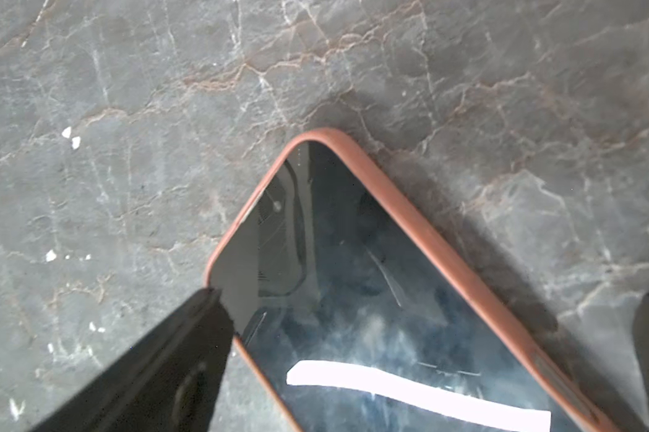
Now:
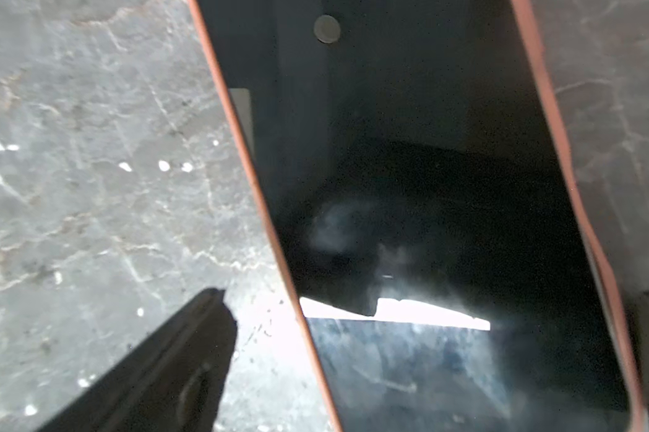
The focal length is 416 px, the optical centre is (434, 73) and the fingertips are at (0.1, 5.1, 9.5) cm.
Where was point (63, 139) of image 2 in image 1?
[134, 331]
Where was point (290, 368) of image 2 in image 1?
out of view
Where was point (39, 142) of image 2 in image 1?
[118, 329]
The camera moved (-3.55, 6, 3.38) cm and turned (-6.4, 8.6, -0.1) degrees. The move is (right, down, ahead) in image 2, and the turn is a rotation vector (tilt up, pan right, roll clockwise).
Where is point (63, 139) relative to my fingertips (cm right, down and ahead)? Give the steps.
Match in image 1: (134, 331)
Lens distortion: small, but non-square pixels can throw off triangulation
Depth ≈ 12.3 cm
Right of the camera ≈ -11.0 cm
Down from the camera ≈ 1.8 cm
Offset = (right, down, depth) - fingertips = (-11.0, 1.8, 12.3) - (0.1, 5.1, 9.5) = (-11.1, -3.3, 2.8) cm
If I closed now, would that point be between the fingertips? no
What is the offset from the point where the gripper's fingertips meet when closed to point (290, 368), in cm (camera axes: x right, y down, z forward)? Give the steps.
Match in image 1: out of view, so can't triangulate
Depth ≈ 11.6 cm
Right of the camera ≈ -4.0 cm
Down from the camera ≈ 7.7 cm
Offset = (right, down, depth) - fingertips = (-4.0, 7.7, 11.6) - (0.1, 5.1, 9.5) = (-4.1, 2.6, 2.1) cm
If I closed now, would that point be between the fingertips? no
